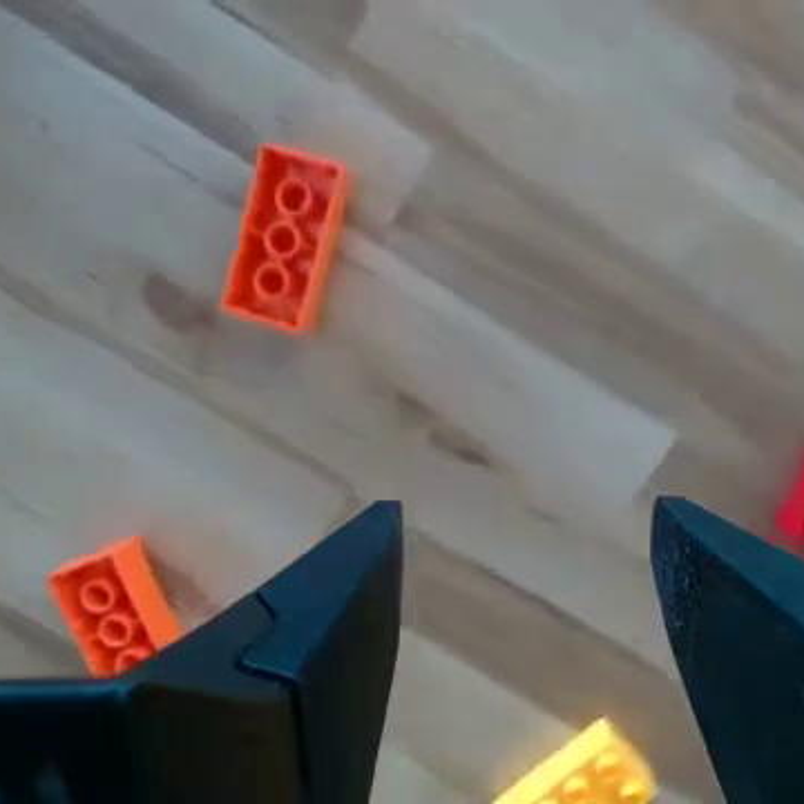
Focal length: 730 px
<question>In reach or out of reach: with a 41 cm straight-line reach from the fingertips, is the orange block located at (108, 595) within reach? Return a boolean.</question>
<answer>true</answer>
<question>If the gripper wants to line up with the yellow brick located at (595, 771), which way should it move laterally?</question>
<answer>right</answer>
<question>Considering only up and down in the image, which one takes the gripper away from the yellow brick located at (595, 771)?</question>
<answer>up</answer>
